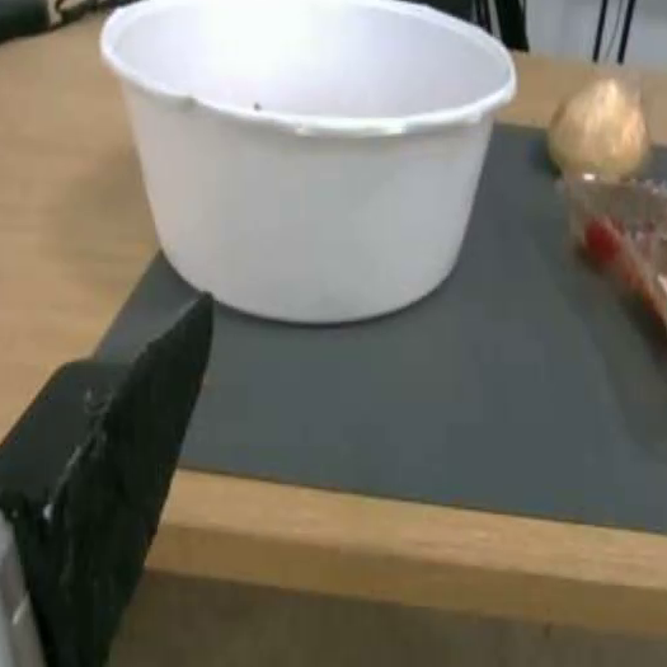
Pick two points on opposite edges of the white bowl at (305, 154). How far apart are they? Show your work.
Actual span ≈ 17.6 cm
Opposite edges: (139, 154), (484, 154)
Apparent span = 484 - 139 = 345 px
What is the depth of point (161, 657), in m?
1.162
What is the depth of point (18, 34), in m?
0.618
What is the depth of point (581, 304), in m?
0.369
